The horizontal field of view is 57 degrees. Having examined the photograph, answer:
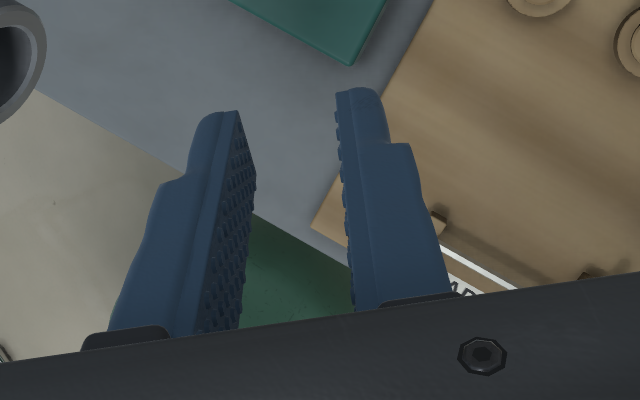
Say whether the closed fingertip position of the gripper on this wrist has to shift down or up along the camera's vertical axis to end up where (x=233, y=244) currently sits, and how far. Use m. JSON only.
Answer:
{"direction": "down", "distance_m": 0.025}

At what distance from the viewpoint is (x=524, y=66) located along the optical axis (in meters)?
0.302

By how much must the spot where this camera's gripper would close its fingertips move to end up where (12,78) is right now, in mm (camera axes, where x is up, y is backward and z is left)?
(18, -17, 80)

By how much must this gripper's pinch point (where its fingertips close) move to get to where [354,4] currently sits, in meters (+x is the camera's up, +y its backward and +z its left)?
(0.081, -0.146, -0.024)

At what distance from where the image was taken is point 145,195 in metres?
1.269

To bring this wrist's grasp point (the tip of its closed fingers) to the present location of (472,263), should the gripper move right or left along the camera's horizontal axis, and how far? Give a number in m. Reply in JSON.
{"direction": "right", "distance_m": 0.089}

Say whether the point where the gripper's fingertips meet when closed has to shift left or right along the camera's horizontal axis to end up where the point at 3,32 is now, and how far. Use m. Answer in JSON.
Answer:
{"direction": "left", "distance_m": 0.081}

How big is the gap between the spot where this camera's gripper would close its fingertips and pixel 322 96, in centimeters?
19.0

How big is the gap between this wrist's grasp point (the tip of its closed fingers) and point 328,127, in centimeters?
19.2

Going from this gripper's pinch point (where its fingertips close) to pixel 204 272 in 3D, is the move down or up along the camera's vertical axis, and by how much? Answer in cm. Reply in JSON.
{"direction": "down", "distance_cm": 2.9}

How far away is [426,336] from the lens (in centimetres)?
6.2

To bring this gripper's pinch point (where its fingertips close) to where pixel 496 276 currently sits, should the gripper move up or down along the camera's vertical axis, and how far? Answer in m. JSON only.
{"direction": "down", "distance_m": 0.058}

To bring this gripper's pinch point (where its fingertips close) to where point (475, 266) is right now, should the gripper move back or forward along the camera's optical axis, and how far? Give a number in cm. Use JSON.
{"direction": "forward", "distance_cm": 17.2}

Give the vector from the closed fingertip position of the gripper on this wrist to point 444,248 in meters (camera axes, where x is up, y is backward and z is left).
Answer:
(-0.043, -0.172, -0.074)

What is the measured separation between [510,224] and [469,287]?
4.4 cm

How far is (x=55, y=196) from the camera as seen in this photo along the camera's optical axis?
131.5cm

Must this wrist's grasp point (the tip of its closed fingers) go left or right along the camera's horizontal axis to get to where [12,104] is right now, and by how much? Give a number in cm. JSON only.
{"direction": "left", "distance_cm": 8.0}

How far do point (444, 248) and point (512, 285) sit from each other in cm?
4.2

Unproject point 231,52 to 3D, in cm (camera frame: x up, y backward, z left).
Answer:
(8.4, -34.0, 5.1)

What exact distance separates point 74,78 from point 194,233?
0.299 m
